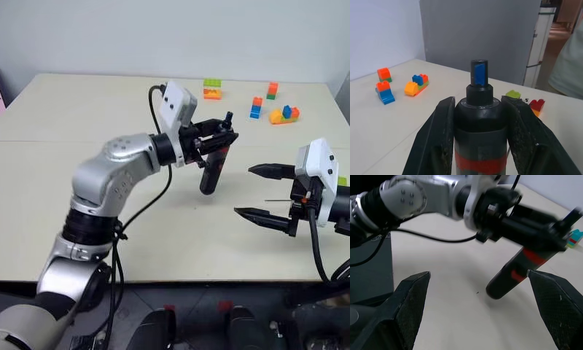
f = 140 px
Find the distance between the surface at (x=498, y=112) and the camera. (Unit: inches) approximately 3.1 inches
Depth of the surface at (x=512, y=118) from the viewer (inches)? approximately 3.0 inches
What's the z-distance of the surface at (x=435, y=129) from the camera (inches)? approximately 2.5 inches
